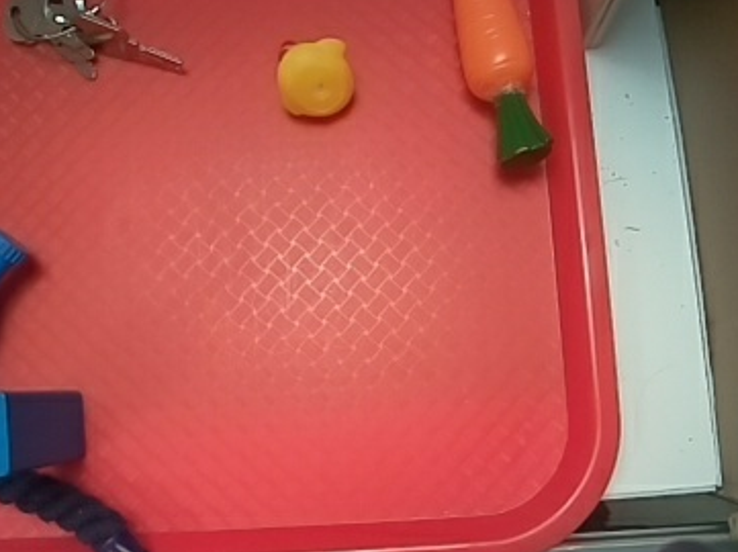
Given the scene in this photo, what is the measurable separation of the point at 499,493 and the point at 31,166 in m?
0.255

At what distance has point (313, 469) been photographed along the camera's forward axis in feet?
0.910

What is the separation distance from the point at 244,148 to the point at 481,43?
11.1 cm

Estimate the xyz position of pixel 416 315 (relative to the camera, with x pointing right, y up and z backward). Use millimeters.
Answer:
(20, -17, -291)

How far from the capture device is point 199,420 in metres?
0.282

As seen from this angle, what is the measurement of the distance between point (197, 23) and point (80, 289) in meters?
0.133

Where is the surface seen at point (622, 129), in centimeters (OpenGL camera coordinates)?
(11.4, 6.6, -31.1)

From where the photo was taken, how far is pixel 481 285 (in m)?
0.294

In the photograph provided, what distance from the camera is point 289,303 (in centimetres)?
29.3

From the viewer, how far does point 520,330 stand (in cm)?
29.0

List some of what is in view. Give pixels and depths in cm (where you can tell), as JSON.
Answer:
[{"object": "orange tray", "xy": [348, 375], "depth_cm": 28.6}, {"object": "orange toy carrot", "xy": [491, 27], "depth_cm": 29.3}, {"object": "yellow duck", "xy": [315, 78], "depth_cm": 29.9}, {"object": "blue block", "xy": [23, 430]}]

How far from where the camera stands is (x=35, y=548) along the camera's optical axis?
0.882 ft

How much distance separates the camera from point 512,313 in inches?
11.46

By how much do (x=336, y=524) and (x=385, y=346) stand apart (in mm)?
78

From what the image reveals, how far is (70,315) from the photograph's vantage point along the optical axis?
0.963ft
